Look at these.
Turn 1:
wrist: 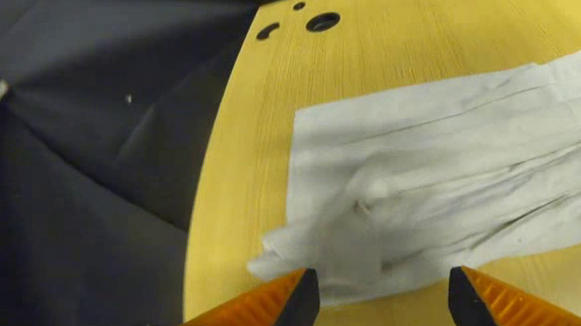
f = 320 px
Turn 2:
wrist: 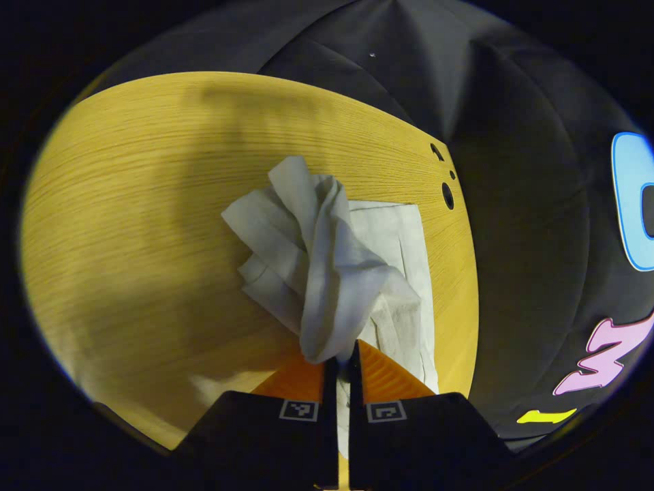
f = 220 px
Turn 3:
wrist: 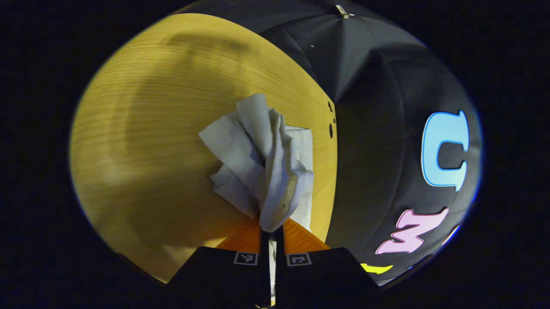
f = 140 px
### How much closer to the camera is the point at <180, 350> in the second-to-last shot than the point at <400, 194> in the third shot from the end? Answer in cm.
15.4 centimetres

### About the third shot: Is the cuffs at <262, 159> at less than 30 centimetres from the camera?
Yes

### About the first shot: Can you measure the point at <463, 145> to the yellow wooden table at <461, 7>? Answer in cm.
~26.2 centimetres

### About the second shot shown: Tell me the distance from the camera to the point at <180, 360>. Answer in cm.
~7.6 centimetres

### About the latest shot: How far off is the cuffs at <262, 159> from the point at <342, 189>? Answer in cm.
~52.4 centimetres

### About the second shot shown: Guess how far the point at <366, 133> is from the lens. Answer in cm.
~19.7 centimetres

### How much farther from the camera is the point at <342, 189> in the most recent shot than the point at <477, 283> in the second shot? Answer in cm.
10.2 centimetres

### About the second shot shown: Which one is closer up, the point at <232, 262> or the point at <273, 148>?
The point at <232, 262>

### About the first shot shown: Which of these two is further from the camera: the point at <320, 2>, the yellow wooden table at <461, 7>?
The point at <320, 2>

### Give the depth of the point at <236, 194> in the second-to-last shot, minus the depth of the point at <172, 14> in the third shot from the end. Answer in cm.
-39.5 centimetres

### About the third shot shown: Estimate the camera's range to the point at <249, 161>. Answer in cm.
~11.0 centimetres

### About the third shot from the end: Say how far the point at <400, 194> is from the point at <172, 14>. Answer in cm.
~52.9 centimetres

